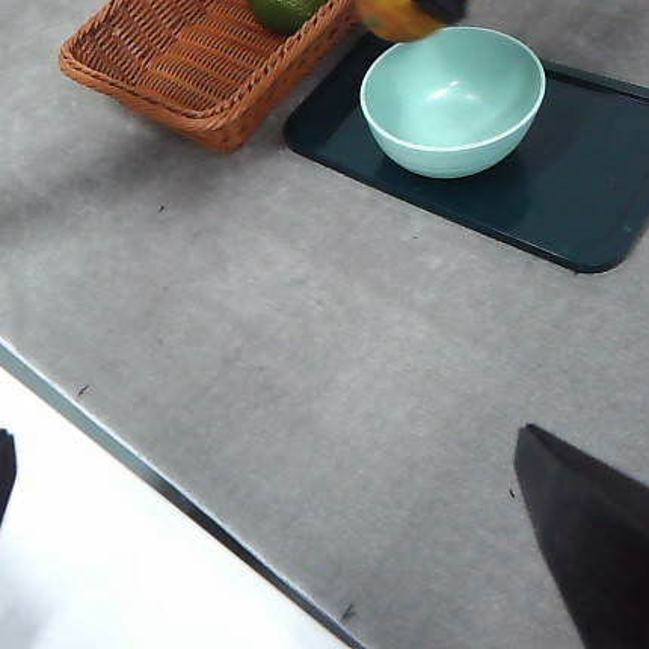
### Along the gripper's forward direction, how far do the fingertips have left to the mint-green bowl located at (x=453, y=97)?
42.4 centimetres.

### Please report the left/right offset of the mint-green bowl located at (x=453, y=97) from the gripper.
14.1 centimetres to the right.

